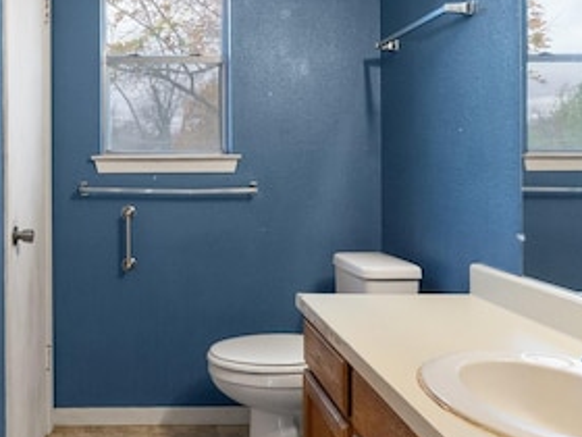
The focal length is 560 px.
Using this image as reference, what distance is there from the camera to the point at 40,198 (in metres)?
2.13

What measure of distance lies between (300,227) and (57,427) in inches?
55.2

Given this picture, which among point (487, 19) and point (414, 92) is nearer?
point (487, 19)

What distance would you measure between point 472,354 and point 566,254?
43 cm

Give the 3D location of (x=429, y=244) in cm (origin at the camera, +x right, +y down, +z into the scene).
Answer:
(47, 9, 226)

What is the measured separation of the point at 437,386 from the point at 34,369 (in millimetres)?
1569

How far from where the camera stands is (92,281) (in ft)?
7.82

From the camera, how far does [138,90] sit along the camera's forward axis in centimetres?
244

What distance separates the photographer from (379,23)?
2595 millimetres

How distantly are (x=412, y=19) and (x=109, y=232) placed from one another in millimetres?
1510

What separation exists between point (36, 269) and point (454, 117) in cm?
163

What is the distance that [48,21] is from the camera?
7.17 ft

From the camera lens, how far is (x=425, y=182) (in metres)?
2.26

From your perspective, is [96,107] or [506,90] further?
[96,107]

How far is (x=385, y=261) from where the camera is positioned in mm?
2412

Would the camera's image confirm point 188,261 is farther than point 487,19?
Yes

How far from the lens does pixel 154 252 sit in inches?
96.1

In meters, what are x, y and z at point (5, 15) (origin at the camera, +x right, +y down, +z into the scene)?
(-0.89, -0.64, 1.56)

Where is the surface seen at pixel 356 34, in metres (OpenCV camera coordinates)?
(0.26, -0.82, 2.58)

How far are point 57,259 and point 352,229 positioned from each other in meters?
1.32

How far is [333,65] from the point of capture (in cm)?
256
